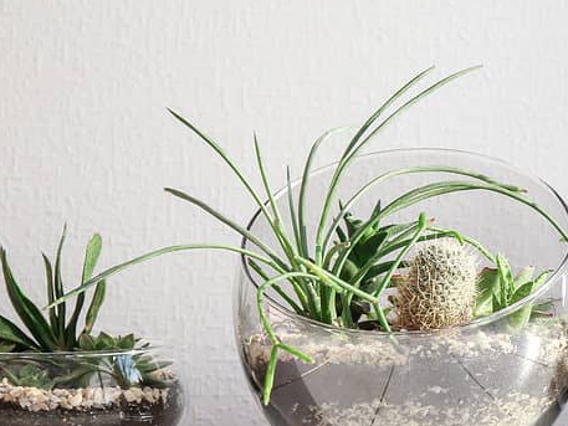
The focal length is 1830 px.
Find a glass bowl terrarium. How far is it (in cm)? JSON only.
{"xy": [404, 306], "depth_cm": 100.4}
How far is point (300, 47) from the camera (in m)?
1.25
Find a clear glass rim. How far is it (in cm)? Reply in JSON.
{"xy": [441, 330], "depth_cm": 98.4}
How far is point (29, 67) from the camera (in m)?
1.24
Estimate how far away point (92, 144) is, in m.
1.24
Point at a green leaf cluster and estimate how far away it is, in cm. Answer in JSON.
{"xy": [334, 237], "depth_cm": 108.8}
